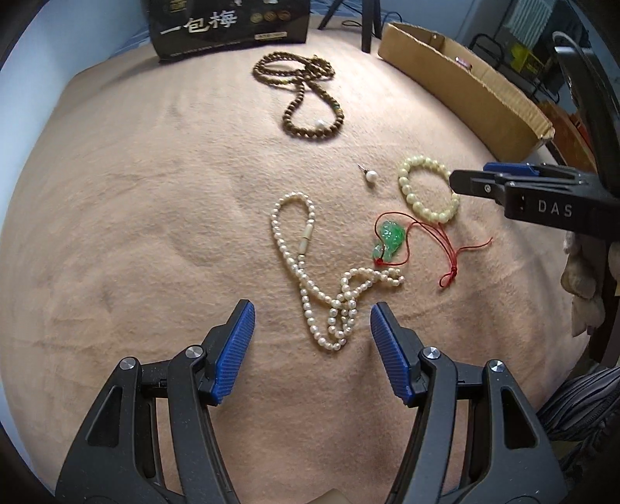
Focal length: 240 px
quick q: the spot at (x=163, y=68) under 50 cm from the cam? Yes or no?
yes
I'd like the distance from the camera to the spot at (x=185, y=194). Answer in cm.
approx. 15 cm
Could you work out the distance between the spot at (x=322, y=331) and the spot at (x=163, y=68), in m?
approx. 0.39 m
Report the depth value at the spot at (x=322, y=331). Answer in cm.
approx. 13 cm
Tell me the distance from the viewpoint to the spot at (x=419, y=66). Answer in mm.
approx. 220 mm
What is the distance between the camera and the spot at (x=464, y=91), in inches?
approx. 7 in
